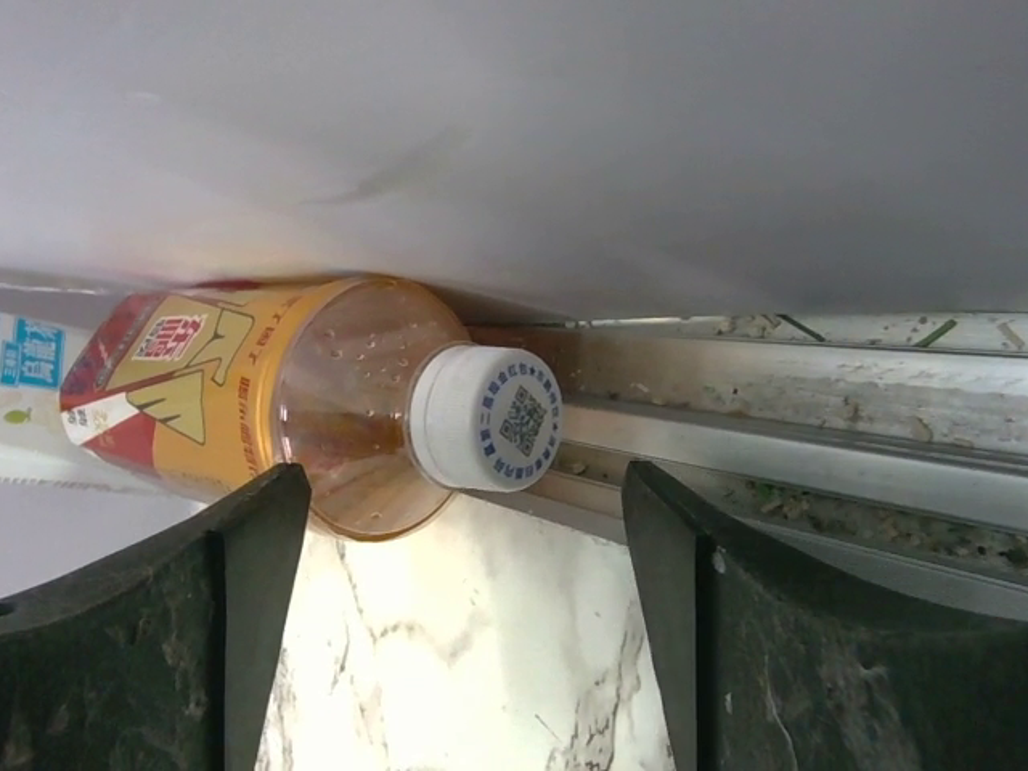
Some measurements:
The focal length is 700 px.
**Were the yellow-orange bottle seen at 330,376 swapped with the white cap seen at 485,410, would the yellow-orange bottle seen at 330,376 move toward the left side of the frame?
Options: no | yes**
no

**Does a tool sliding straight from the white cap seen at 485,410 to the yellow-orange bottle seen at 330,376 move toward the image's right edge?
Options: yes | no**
no

